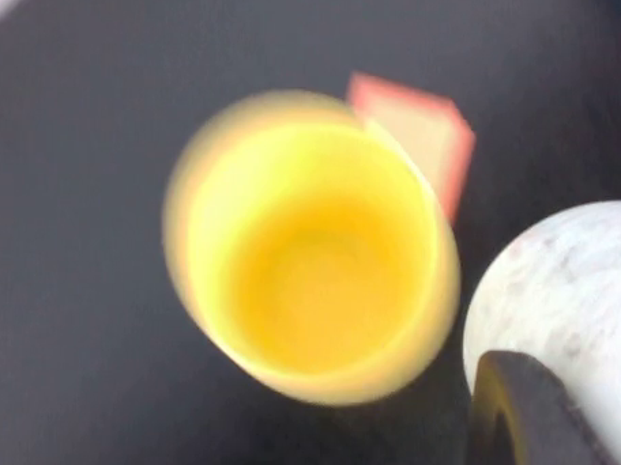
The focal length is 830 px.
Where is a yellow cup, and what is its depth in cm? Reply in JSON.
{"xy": [311, 256], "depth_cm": 31.6}
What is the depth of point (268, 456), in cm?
32.3
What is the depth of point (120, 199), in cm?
36.2
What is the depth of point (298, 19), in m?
0.375
